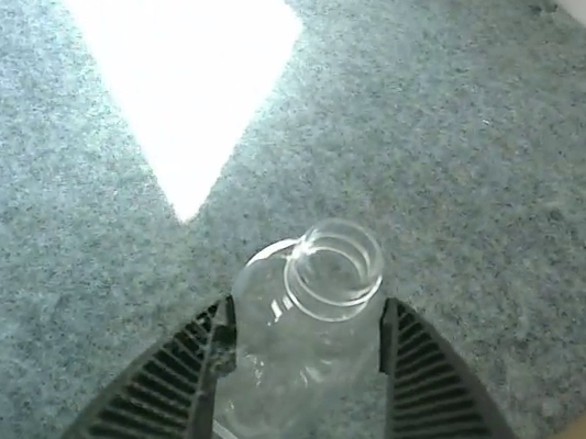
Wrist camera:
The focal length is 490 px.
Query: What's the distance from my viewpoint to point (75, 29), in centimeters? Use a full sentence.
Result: Point (75, 29) is at a depth of 30.7 centimeters.
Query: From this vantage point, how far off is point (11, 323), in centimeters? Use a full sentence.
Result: From the lens, point (11, 323) is about 20.4 centimeters away.
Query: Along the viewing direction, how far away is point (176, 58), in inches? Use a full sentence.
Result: Point (176, 58) is at a depth of 11.9 inches.
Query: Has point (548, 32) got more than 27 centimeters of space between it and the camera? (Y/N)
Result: Y.
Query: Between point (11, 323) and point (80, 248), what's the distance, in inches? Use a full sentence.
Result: The estimated distance from point (80, 248) to point (11, 323) is 1.6 inches.
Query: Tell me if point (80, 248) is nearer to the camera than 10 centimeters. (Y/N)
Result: N.
